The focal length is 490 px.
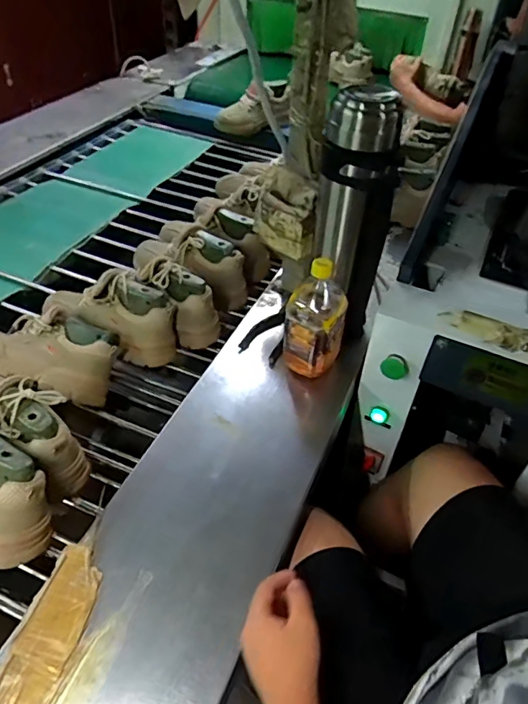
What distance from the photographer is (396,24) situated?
2.151 meters

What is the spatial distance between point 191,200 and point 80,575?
3.429 ft

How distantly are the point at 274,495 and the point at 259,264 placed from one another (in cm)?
56.7

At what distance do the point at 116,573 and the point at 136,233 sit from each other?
909mm

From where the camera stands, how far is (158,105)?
6.453 ft

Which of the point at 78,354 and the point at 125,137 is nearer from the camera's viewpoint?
the point at 78,354

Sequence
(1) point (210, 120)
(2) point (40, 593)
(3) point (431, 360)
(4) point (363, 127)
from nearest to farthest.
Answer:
(2) point (40, 593) < (4) point (363, 127) < (3) point (431, 360) < (1) point (210, 120)

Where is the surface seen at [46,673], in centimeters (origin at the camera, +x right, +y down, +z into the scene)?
(-22.8, 33.7, 52.3)

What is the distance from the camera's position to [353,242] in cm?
80.4

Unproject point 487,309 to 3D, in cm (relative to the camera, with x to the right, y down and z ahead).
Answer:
(35.1, -6.6, 75.8)

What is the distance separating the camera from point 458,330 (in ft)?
2.347

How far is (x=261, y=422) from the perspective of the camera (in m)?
0.779

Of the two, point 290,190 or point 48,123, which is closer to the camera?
point 290,190

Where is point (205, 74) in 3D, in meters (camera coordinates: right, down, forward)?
(-0.260, -1.252, 2.248)

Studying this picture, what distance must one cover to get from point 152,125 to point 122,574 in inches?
67.59

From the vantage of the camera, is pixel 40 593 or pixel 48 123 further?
pixel 48 123

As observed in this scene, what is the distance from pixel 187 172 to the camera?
1.606 m

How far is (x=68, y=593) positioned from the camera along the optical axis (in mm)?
583

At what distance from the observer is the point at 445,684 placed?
47.1cm

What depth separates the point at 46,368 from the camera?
815 mm

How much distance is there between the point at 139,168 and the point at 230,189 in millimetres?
542

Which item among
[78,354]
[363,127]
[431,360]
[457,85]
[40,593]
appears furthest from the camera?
[457,85]

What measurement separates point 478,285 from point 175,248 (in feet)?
1.929
